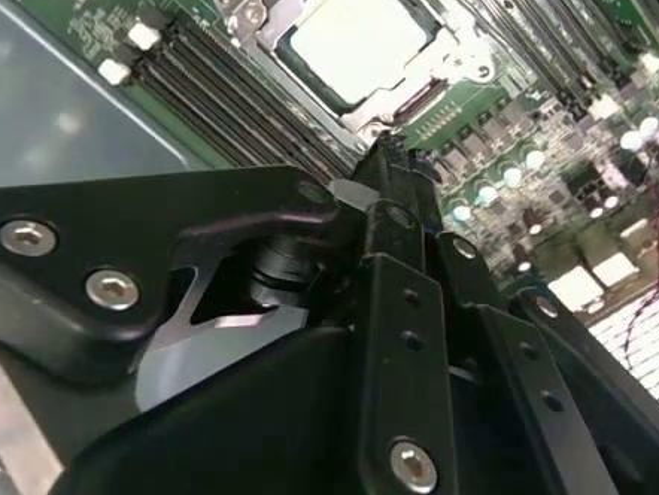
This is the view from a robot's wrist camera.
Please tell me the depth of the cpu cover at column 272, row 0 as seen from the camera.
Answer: roughly 22.5cm
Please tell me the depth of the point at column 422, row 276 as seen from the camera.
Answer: roughly 9.8cm
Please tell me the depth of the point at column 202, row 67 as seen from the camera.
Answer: roughly 24.2cm
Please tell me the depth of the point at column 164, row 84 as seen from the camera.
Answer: roughly 25.0cm
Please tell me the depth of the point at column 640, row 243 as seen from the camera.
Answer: roughly 26.5cm
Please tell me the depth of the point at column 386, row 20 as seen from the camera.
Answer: roughly 22.2cm
